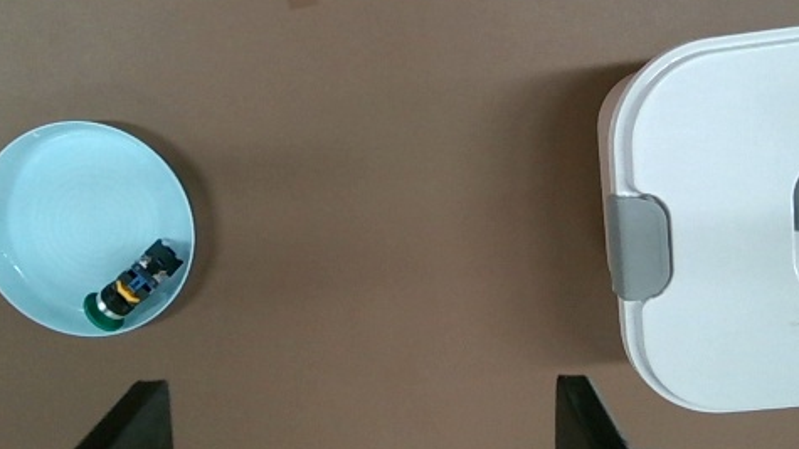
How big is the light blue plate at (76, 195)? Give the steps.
Physical span: about 18.8 cm
Edge pixels: (5, 149), (164, 309)
Span in the image = sqrt((164 - 5)^2 + (309 - 149)^2) = 226 px
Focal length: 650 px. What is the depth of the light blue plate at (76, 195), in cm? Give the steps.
Depth = focal length * physical span / span in the image = 650 * 18.8 / 226 = 54.1 cm
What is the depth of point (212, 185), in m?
0.550
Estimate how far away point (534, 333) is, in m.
0.563
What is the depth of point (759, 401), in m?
0.405
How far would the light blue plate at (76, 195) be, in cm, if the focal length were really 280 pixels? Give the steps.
Depth = focal length * physical span / span in the image = 280 * 18.8 / 226 = 23.3 cm
